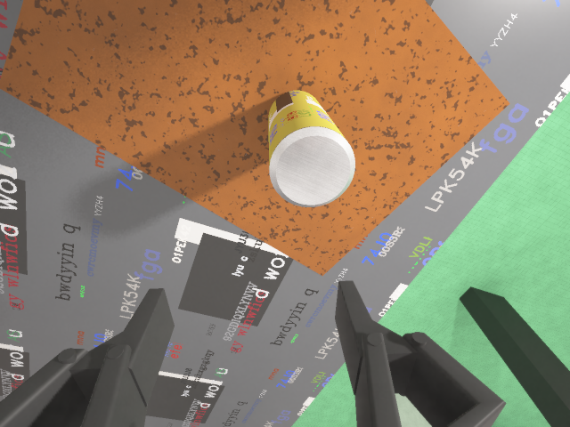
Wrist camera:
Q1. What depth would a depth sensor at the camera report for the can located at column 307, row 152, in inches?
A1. 6.8

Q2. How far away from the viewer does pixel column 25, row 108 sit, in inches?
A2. 10.9

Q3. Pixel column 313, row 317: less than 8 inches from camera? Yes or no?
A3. no

